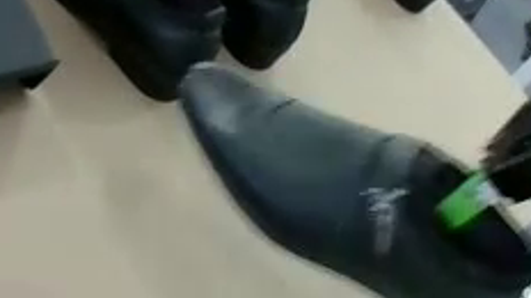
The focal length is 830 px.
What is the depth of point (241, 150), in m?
0.540
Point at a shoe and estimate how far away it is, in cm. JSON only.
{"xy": [346, 195], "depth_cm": 51.4}
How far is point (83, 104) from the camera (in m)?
0.714
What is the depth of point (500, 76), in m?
1.069
